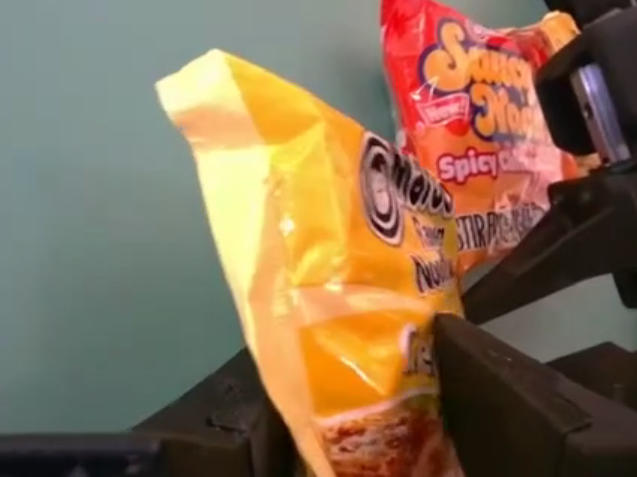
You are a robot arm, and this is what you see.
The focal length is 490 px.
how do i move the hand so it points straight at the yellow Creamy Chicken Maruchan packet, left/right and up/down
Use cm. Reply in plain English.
To center the yellow Creamy Chicken Maruchan packet on the tool axis, the gripper moves 0.9 centimetres to the left and 3.4 centimetres up.
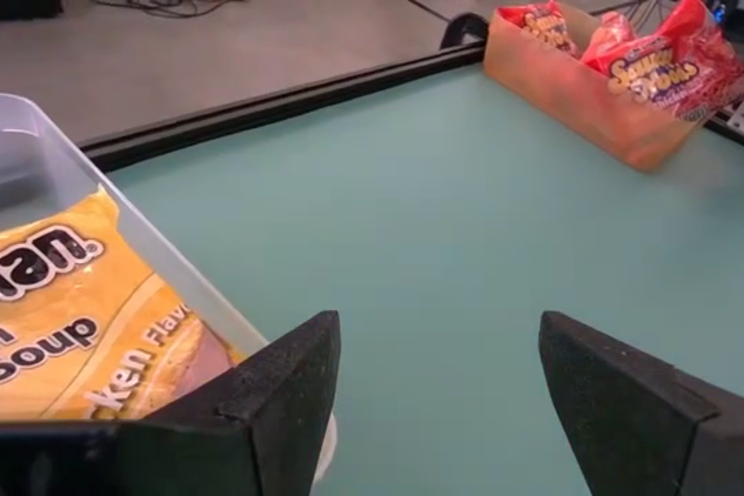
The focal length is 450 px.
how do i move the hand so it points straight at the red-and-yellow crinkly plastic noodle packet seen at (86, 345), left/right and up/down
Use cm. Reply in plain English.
To center the red-and-yellow crinkly plastic noodle packet seen at (86, 345) on the tool axis, the gripper moves 10.2 centimetres to the left and 1.4 centimetres down.
